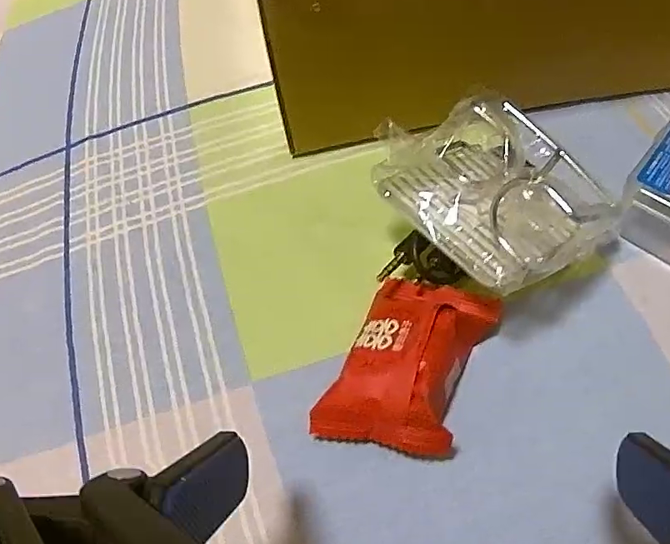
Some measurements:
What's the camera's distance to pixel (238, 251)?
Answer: The camera is 27.2 centimeters from pixel (238, 251).
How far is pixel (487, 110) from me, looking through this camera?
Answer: Pixel (487, 110) sits about 23.2 centimeters away.
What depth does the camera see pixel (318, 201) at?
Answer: About 28.3 centimeters from the camera.
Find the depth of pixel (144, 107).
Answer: I'd estimate 33.9 centimeters.
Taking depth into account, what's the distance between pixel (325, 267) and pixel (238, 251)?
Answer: Straight line: 4.1 centimeters.
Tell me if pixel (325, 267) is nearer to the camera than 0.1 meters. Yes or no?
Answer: no
